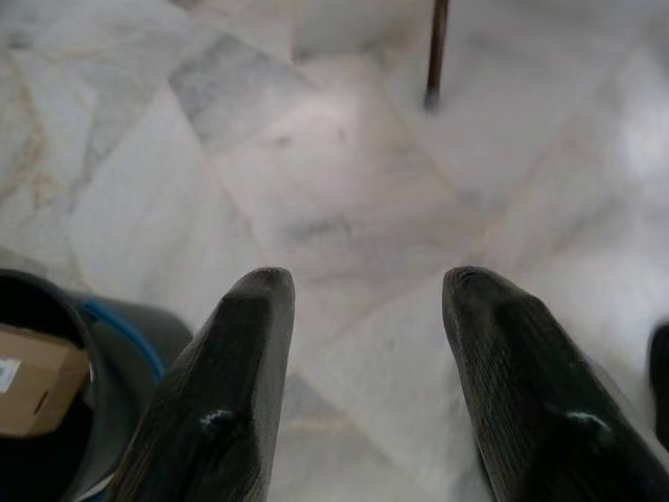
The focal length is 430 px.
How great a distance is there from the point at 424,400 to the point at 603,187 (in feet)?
1.349

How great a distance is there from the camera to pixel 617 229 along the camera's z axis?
61.8 cm

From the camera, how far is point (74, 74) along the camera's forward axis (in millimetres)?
862

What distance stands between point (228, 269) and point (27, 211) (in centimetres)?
46.0

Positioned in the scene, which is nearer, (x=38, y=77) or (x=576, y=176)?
(x=576, y=176)

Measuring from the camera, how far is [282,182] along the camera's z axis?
74.2 cm

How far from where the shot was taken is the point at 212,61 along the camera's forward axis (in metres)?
0.816

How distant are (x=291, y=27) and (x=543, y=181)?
53.6 cm

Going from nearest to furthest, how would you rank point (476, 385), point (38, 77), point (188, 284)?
1. point (476, 385)
2. point (188, 284)
3. point (38, 77)

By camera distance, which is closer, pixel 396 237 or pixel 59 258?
pixel 396 237

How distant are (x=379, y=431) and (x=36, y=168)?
0.825 metres

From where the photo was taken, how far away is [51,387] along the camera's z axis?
52.1cm

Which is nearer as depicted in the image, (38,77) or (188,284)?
(188,284)

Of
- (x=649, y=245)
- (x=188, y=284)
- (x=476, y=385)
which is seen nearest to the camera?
(x=476, y=385)

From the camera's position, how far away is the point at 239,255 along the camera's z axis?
0.730 m

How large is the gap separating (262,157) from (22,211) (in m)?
0.512

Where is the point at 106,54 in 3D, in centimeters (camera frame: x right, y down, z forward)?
(-46.1, -39.0, 85.4)

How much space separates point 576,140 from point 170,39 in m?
0.757

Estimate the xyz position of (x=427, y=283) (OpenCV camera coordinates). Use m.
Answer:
(0.137, 0.052, 0.655)

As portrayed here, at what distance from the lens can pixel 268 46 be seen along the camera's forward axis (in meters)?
0.809

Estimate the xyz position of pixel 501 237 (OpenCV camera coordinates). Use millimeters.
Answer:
(247, -18, 644)

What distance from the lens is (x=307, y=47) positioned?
80.3 cm

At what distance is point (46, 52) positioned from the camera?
0.879 meters
